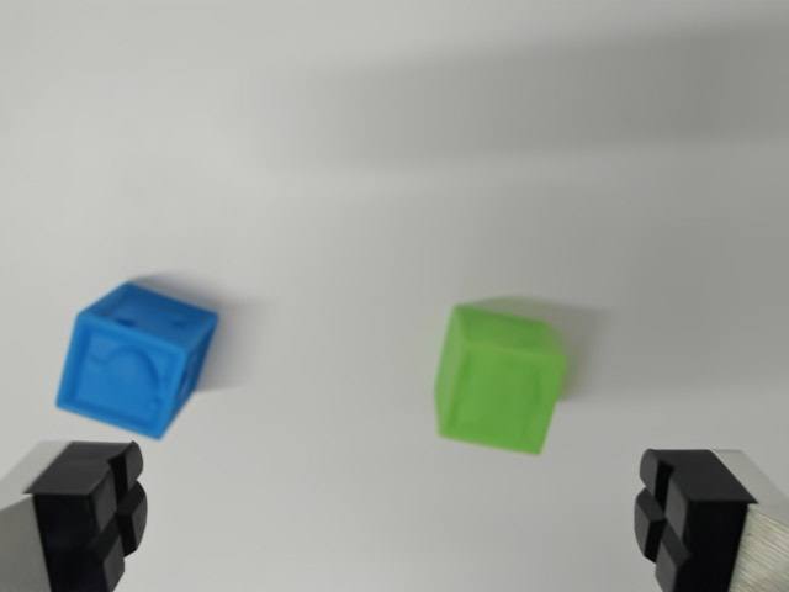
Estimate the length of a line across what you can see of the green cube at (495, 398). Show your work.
True span ≈ 7.2 cm
Edge pixels: (486, 444), (513, 316)
Span in the image = √((513 − 486)² + (444 − 316)²) = 131 px
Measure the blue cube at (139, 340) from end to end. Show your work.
True span ≈ 7.3 cm
Edge pixels: (112, 423), (156, 292)
Span in the image = √((156 − 112)² + (423 − 292)²) = 138 px
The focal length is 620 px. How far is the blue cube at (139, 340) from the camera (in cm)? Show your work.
Distance from the camera = focal length × true span / span in the image = 620 × 7.3 / 138 = 32.8 cm
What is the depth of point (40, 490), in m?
0.090
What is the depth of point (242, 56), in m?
0.313
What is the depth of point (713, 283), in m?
0.348
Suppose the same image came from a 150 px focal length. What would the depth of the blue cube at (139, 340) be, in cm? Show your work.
Distance from the camera = focal length × true span / span in the image = 150 × 7.3 / 138 = 7.9 cm
